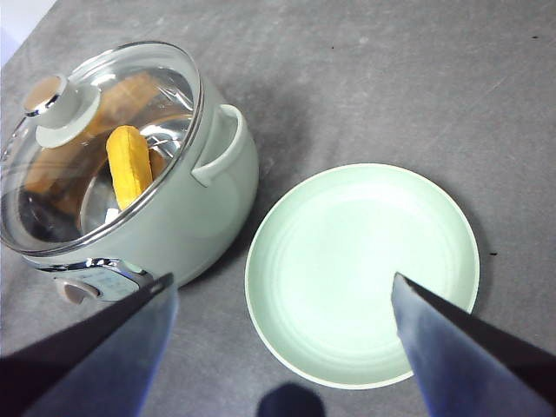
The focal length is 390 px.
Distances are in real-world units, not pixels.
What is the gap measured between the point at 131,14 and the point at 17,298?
22.38 inches

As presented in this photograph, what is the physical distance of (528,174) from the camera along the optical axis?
33.9cm

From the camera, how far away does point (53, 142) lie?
33.9cm

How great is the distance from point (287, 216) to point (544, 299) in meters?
0.223

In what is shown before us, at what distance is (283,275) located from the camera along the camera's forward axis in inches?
14.80

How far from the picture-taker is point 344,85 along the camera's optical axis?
1.542 ft

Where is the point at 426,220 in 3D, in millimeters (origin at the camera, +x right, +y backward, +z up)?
(124, -346, -11)

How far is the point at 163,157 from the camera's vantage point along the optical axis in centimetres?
46.7

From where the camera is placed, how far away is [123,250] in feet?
1.049

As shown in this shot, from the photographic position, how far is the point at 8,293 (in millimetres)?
513

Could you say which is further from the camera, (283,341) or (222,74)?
(222,74)

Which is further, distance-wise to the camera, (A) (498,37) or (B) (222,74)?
(B) (222,74)

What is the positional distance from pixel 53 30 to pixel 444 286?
985 millimetres

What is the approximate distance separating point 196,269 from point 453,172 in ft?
0.853

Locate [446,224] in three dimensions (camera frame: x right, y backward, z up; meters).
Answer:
(0.136, -0.331, -0.014)

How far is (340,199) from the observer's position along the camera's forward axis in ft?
1.269

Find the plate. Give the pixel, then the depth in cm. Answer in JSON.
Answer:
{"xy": [360, 274], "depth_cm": 35.0}

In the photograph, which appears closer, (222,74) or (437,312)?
(437,312)
